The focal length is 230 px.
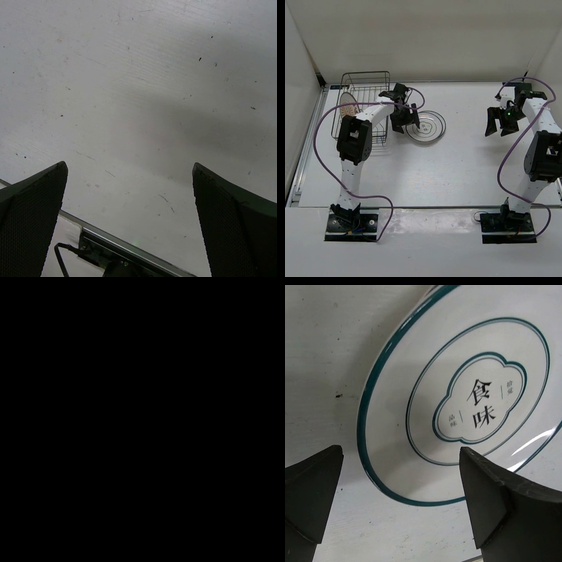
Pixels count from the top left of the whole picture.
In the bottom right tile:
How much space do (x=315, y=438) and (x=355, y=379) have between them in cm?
5.1

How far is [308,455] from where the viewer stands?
15.6 centimetres

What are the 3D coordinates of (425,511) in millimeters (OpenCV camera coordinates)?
(2, 104, 267)

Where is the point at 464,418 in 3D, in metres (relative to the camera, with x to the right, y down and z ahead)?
(0.032, -0.004, 0.182)

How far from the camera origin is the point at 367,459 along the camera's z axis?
0.17 metres

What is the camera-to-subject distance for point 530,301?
0.471ft

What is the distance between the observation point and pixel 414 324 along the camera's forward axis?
0.405ft

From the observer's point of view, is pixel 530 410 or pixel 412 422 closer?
pixel 412 422

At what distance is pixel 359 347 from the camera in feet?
0.41

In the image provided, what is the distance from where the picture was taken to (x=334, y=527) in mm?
221

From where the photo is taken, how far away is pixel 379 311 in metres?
0.12

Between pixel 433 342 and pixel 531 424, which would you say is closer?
pixel 433 342

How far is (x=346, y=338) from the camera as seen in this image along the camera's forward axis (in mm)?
118

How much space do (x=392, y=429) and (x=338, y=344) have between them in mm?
67

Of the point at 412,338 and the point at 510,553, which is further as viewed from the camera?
the point at 412,338

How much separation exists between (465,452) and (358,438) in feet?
0.25

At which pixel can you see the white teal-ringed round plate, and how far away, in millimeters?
(481, 400), 178 millimeters

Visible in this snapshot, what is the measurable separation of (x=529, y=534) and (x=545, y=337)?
14.8cm
